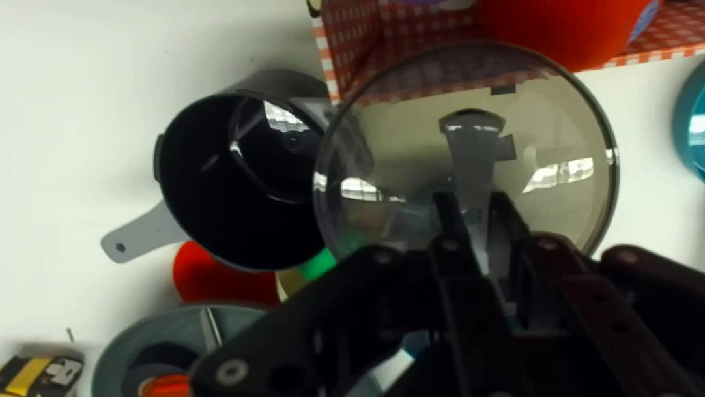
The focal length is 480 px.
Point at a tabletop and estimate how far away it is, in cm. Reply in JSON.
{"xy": [92, 45], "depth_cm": 33.7}
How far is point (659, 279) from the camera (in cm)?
11.0
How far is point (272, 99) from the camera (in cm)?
25.6
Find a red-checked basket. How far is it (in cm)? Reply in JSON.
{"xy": [697, 49], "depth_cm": 23.0}
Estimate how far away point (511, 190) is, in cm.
17.3
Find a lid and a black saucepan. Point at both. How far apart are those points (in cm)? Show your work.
Lid: pixel (417, 143), depth: about 17.5 cm
Black saucepan: pixel (215, 188), depth: about 31.9 cm
Difference in the image plane: about 12.6 cm
Depth difference = 31.9 - 17.5 = 14.4 cm
Straight-line distance = sqrt(difference in the image plane^2 + depth difference^2) = sqrt(12.6^2 + 14.4^2) = 19.1 cm
